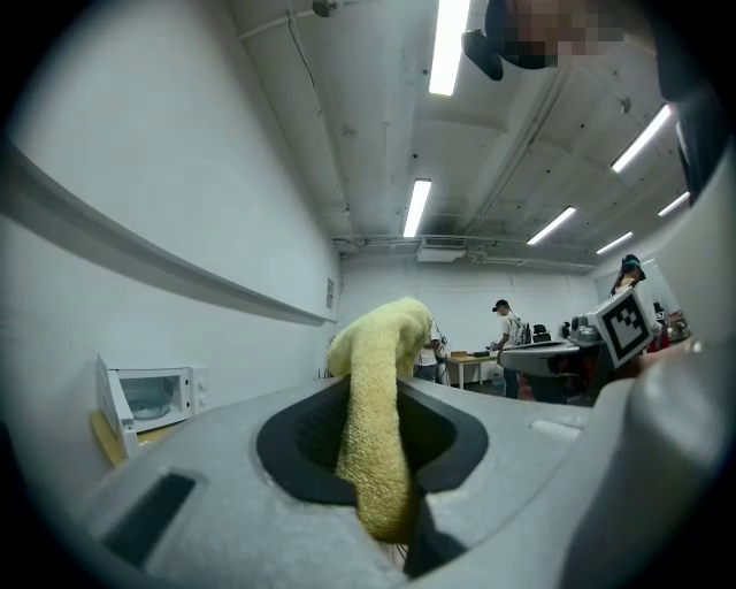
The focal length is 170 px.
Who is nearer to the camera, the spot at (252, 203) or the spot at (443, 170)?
spot at (252, 203)
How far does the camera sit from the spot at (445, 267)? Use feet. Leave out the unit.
13.4
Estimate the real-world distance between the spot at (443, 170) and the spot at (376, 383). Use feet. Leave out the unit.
9.8
